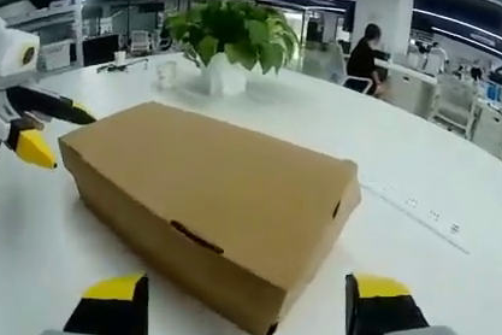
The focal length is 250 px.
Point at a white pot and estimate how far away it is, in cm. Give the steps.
Location: (225, 80)
Edges: (201, 74), (246, 74)
Apparent size = 246 - 201 = 45 px
True size ≈ 13.1 cm
Distance from the camera = focal length * true size / apparent size = 250 * 13.1 / 45 = 72.8 cm
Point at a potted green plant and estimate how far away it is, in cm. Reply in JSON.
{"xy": [228, 35], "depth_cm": 57.8}
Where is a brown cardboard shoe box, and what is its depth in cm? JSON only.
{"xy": [236, 212], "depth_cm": 16.1}
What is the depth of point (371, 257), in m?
0.239
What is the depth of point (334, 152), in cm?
44.8
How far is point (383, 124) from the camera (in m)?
0.615
